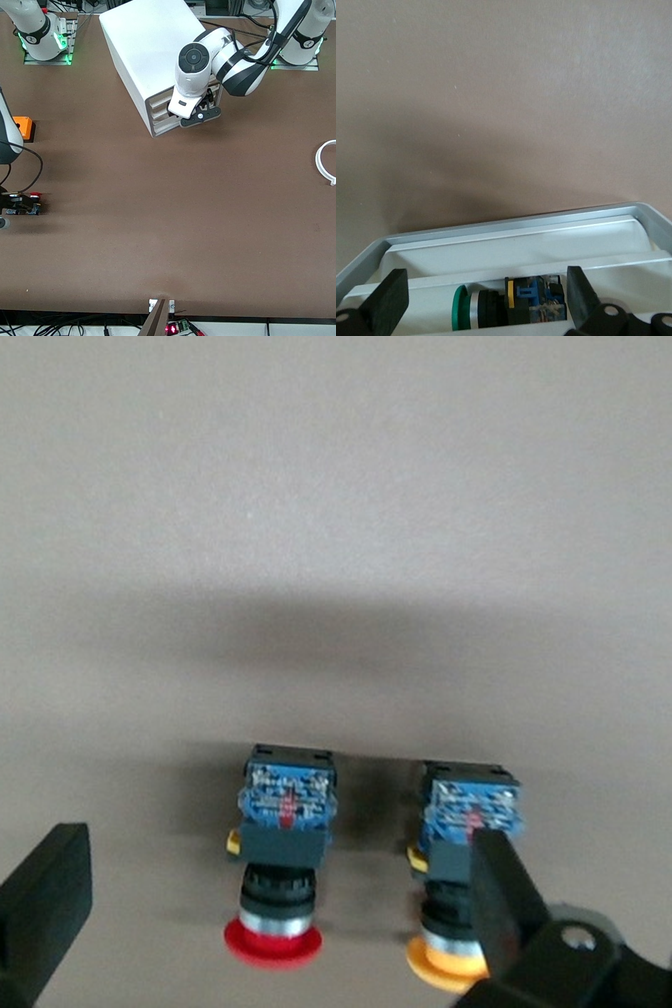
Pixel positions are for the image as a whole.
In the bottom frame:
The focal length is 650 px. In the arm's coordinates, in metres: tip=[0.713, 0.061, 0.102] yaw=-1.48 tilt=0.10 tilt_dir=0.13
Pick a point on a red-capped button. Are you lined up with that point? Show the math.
Red-capped button: pixel (278, 866)
Spot straight below the gripper: (299, 762)
Offset right in the image ≈ -0.009 m
Offset up in the image ≈ -0.039 m
Image right, in the arm's axes = (cos(yaw), sin(yaw)) = (cos(-1.48), sin(-1.48)) = (0.091, -0.996)
Image up, in the arm's axes = (-sin(yaw), cos(yaw)) = (0.996, 0.091)
Move = offset right * image right + offset up * image up = -0.009 * (0.091, -0.996) + (-0.039) * (0.996, 0.091) = (-0.040, 0.005) m
Target = tip + move = (0.713, 0.061) + (-0.040, 0.005) = (0.673, 0.066) m
Length of the move = sqrt((-0.040)^2 + 0.005^2) = 0.040 m
Lined up (within 0.02 m)? 0.040 >= 0.02, so no
